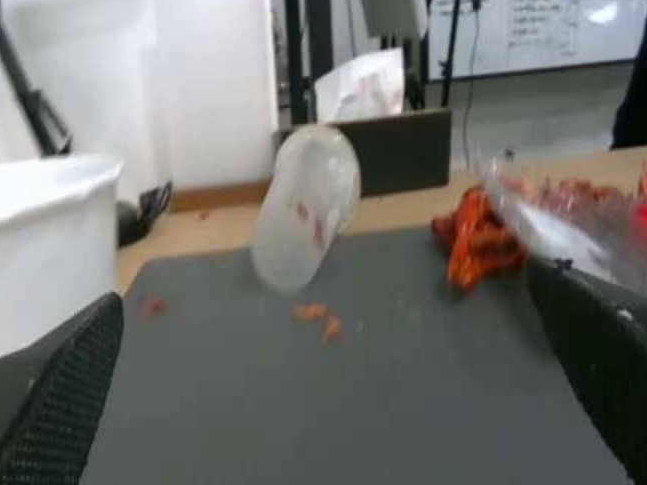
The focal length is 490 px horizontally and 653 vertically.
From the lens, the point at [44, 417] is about 8.0 centimetres away.
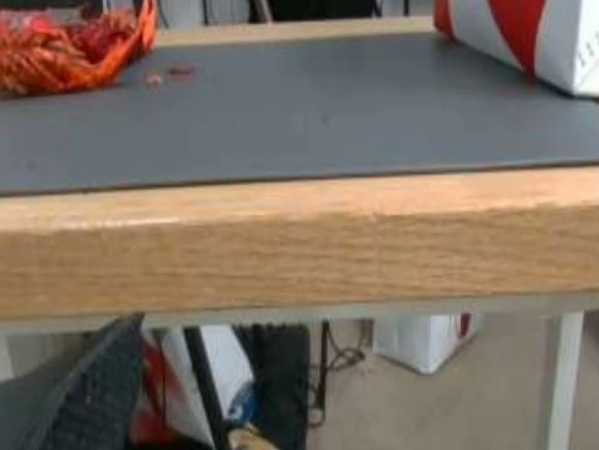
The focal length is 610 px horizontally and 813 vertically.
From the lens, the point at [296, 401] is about 135.1 centimetres away.
